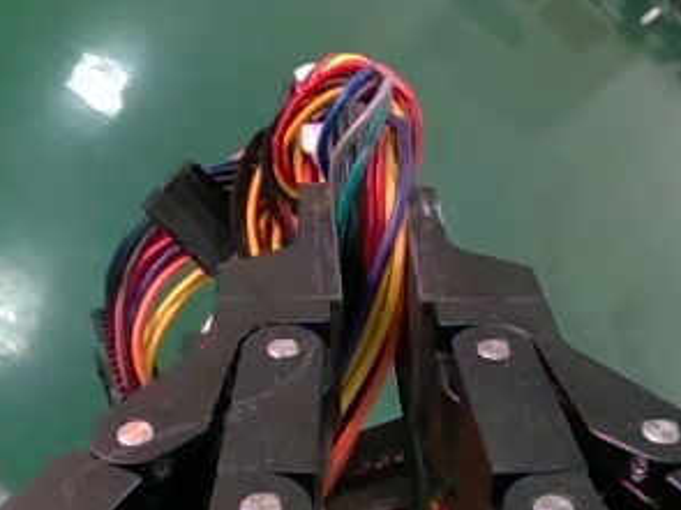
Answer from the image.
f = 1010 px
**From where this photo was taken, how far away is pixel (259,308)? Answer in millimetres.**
Looks like 122 millimetres.

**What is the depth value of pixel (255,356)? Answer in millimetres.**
Estimated at 111 millimetres.

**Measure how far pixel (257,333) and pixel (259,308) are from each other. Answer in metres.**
0.007 metres

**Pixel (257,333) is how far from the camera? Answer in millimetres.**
Roughly 115 millimetres from the viewpoint.

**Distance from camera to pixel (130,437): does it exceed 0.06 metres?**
yes

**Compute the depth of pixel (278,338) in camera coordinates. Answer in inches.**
Pixel (278,338) sits about 4.5 inches away.

